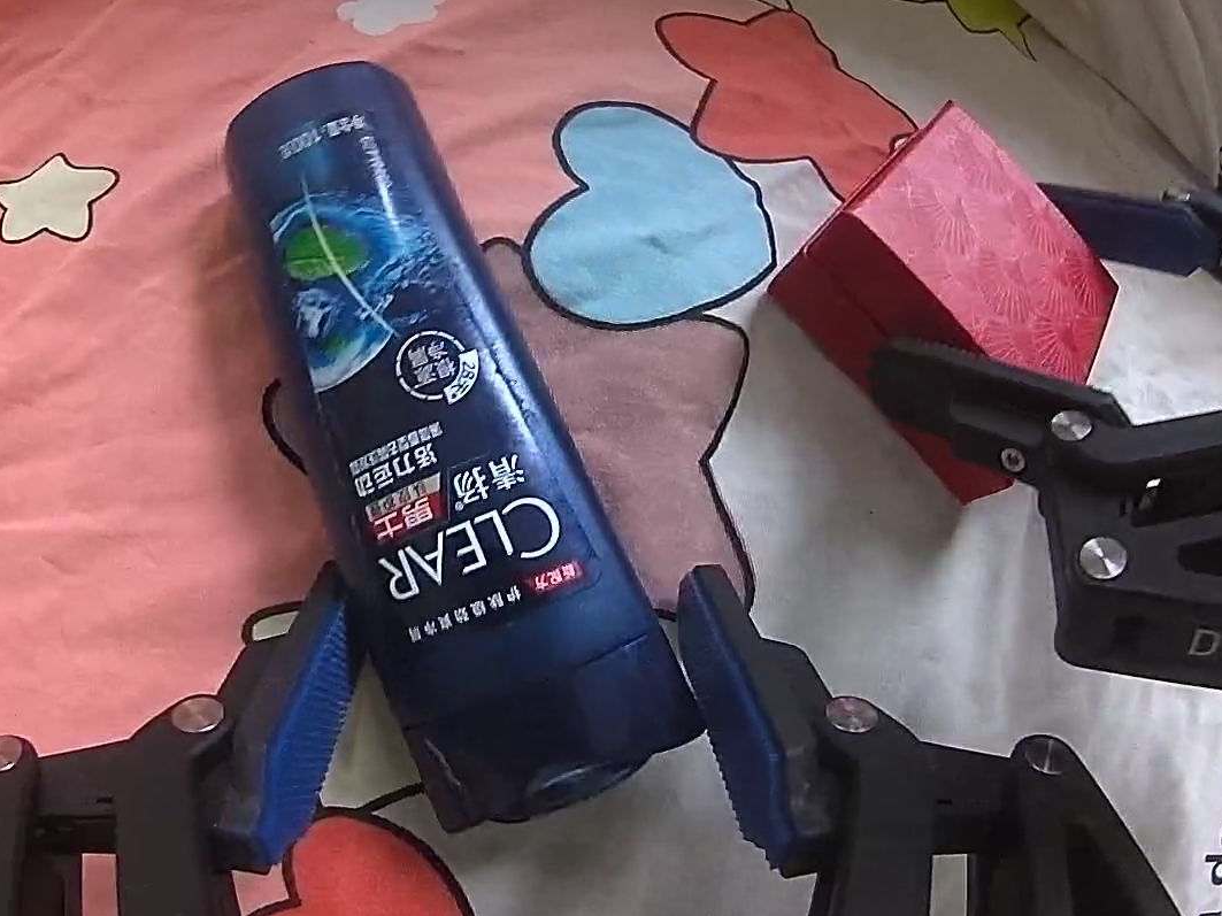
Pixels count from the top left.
- Where should a robot be, left or right of the red box seen at [947, 247], to pull it away from the side edge of the picture it's nearest?
- Left
- If a printed copy of the photo were rotated by 180 degrees once, where would the red box seen at [947, 247] be, right or left?
- Left
